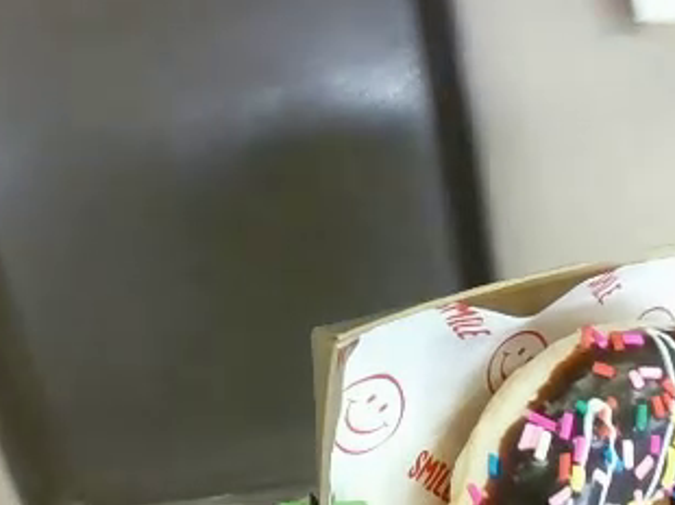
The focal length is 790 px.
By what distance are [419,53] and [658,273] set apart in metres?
0.24

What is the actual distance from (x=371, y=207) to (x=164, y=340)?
13.2cm

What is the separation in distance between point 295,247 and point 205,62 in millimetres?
105

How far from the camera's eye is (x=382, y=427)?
149mm

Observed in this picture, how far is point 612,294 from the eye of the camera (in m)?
0.17

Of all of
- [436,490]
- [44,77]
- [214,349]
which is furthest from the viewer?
[214,349]

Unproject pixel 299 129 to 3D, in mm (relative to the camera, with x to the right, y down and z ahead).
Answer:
(-19, -62, 393)

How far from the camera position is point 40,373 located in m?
0.42

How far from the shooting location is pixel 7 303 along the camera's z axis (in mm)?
410

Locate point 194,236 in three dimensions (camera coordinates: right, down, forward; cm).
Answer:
(-7.4, -0.9, 40.4)

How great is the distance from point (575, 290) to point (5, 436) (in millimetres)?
358

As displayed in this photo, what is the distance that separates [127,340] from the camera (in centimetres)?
41.8

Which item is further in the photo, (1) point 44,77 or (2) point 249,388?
(2) point 249,388

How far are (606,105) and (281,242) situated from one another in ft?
0.61

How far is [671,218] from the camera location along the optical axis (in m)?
0.41

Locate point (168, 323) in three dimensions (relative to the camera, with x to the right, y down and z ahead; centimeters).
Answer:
(-9.1, 3.8, 41.6)

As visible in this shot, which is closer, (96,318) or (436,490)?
(436,490)

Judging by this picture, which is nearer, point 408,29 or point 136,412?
point 408,29

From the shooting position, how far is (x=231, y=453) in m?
0.44

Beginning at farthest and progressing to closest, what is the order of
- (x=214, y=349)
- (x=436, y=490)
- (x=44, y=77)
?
(x=214, y=349) → (x=44, y=77) → (x=436, y=490)

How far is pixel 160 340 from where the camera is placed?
0.42 metres

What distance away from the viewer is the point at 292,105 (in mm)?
390

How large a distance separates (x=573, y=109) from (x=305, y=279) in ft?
0.55
